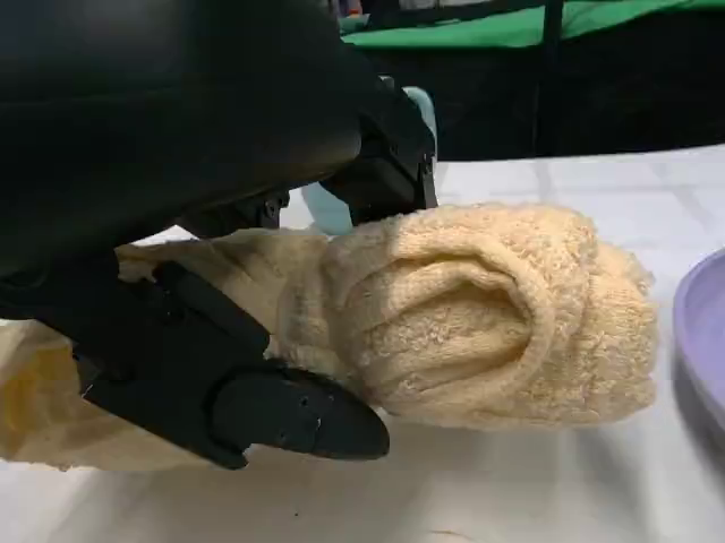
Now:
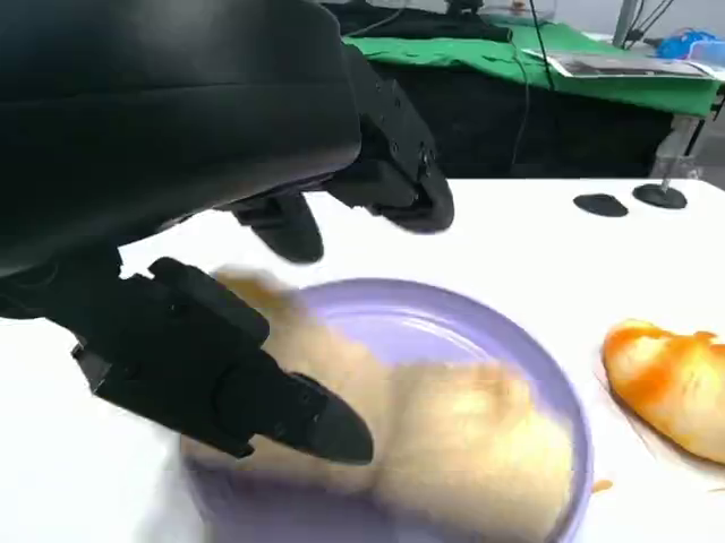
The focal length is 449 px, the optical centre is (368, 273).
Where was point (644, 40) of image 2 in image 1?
out of view
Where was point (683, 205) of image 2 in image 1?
out of view
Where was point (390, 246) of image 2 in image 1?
out of view
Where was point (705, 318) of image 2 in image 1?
out of view
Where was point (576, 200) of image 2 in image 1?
out of view
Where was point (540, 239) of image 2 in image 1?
out of view
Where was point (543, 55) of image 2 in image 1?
out of view
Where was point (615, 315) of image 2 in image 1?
out of view
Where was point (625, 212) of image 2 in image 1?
out of view
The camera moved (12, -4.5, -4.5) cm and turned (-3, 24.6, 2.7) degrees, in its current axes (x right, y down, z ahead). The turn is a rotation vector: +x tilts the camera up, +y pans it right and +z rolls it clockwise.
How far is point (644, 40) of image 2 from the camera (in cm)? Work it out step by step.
Match in image 1: out of view, so can't triangulate
Estimated depth ≈ 146.7 cm
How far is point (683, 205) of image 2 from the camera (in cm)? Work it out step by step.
Match in image 1: out of view, so can't triangulate
Estimated depth ≈ 50.1 cm
